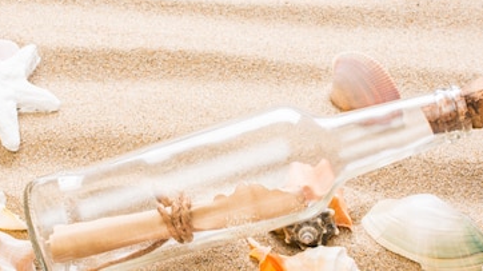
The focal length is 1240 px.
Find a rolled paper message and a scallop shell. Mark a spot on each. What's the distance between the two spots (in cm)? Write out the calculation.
Rolled paper message: at (162, 230), depth ≈ 62.3 cm
Scallop shell: at (360, 82), depth ≈ 74.0 cm
Gap across the image ≈ 14.0 cm
Depth gap = 74.0 − 62.3 = 11.7 cm
Total distance = √(gap across the image² + depth gap²) = √(14.0² + 11.7²) = 18.2 cm
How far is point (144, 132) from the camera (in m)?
0.75
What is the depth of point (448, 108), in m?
0.60
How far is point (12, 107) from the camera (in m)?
0.74
